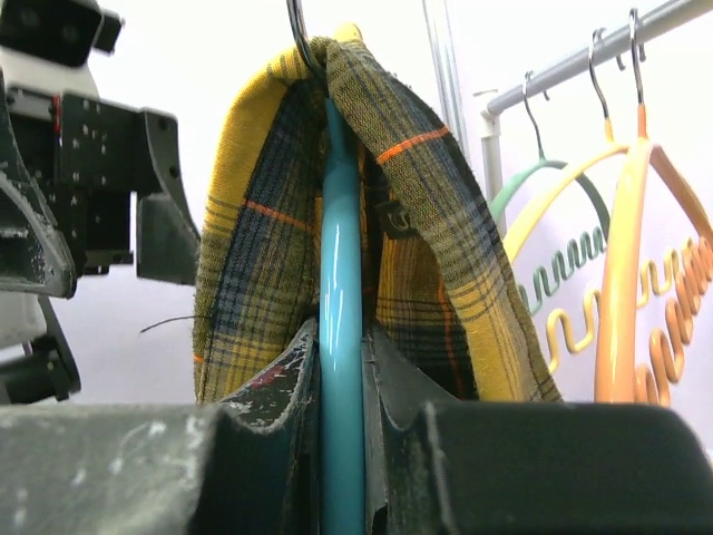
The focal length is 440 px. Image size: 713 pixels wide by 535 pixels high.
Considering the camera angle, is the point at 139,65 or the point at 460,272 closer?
the point at 460,272

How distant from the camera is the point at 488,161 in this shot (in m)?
0.47

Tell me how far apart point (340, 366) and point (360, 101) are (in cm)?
6.9

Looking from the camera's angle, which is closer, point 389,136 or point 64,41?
point 389,136

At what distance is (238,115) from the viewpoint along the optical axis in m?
0.12

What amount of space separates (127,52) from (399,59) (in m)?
0.49

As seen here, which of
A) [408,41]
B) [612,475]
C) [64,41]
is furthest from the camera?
[408,41]

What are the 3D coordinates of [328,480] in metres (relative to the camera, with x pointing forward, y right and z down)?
(0.103, -0.007, 0.050)

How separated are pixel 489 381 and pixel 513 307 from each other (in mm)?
22

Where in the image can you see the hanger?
(340, 245)

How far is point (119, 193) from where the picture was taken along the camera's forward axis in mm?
265

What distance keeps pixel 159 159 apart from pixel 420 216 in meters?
0.20

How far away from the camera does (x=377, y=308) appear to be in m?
0.15

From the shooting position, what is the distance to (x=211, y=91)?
0.73 meters

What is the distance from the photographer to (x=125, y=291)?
2.303 ft

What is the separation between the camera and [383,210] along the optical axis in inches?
5.51

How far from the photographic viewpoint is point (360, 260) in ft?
0.47

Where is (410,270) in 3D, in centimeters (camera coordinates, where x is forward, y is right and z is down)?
(14.3, 1.8, 0.0)
